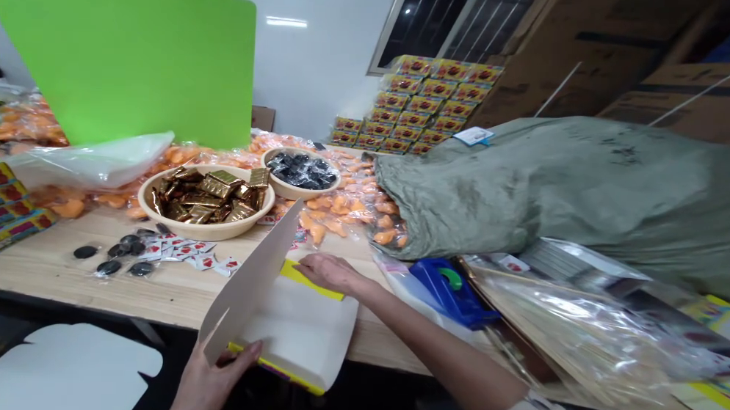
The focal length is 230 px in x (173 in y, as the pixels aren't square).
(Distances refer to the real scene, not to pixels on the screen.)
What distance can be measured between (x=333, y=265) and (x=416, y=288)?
224 mm

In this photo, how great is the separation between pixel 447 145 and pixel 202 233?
96.4 centimetres

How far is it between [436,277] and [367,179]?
1.718ft

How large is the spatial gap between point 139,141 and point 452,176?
950 mm

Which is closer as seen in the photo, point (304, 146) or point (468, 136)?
point (304, 146)

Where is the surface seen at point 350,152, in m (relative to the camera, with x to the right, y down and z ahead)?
(-0.075, -0.342, 1.172)

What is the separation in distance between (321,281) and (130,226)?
0.459 meters

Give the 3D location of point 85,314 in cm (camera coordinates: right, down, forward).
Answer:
(-70.6, 38.8, 39.9)

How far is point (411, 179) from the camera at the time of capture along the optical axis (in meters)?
0.906

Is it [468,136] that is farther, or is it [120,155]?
[468,136]

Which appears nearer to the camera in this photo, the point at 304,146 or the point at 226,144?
the point at 226,144

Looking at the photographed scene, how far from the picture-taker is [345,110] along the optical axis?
6.353 ft

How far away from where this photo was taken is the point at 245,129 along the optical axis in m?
0.749

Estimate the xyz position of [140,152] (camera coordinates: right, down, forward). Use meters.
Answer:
(-0.581, -0.188, 0.450)

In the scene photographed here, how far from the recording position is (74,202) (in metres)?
0.335

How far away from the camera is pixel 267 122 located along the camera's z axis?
1828mm

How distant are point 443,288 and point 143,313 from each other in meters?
0.525

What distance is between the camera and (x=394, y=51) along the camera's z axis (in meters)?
1.854

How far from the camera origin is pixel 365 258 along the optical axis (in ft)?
1.875

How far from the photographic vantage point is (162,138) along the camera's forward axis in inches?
19.80

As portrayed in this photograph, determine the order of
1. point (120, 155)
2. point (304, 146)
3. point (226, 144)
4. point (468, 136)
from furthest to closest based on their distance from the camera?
point (468, 136) > point (304, 146) > point (226, 144) > point (120, 155)

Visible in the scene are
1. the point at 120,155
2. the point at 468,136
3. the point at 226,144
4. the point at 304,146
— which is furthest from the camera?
the point at 468,136

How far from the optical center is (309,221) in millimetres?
569
